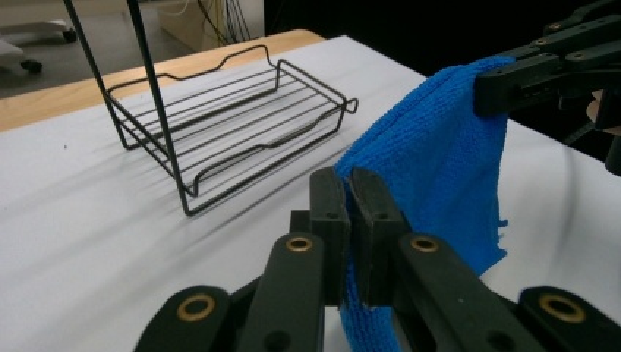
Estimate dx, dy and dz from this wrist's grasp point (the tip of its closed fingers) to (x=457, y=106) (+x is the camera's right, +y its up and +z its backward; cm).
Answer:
(6.6, 4.3, -4.9)

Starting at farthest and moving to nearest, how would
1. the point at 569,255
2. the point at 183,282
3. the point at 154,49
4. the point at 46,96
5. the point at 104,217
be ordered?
the point at 154,49, the point at 46,96, the point at 569,255, the point at 104,217, the point at 183,282

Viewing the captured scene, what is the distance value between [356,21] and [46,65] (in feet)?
4.650

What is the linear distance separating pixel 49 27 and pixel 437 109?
220.5 cm

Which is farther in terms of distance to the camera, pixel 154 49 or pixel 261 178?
pixel 154 49

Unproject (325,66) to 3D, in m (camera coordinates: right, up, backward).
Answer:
(0.023, 0.169, -0.491)

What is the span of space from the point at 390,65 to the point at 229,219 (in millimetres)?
397

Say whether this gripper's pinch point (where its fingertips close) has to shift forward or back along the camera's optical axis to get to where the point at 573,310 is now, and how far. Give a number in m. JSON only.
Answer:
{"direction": "back", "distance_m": 0.060}

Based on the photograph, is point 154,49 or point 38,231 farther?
point 154,49

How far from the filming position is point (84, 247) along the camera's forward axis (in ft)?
0.753

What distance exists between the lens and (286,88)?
16.79 inches

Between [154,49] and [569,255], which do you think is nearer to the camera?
[569,255]

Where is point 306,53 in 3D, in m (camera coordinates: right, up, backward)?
(-0.007, 0.199, -0.516)

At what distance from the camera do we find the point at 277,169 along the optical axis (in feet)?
1.037

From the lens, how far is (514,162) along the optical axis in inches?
14.91

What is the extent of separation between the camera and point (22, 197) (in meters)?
0.252

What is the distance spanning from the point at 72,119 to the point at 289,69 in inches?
10.79

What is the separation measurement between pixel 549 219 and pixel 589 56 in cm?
22.0

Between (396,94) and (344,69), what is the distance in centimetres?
9.1

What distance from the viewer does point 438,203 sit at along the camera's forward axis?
0.590 feet

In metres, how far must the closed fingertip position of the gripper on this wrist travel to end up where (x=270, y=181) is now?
0.195

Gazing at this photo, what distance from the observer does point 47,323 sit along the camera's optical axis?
0.192m

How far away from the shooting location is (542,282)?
262 mm

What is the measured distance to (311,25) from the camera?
1.439m

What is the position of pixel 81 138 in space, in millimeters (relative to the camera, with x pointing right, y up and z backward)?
(-224, 37, -308)

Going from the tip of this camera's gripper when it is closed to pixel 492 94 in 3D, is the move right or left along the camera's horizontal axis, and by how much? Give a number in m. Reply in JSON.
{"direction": "right", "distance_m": 0.085}

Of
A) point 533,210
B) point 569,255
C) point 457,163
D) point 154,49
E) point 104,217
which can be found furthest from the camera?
point 154,49
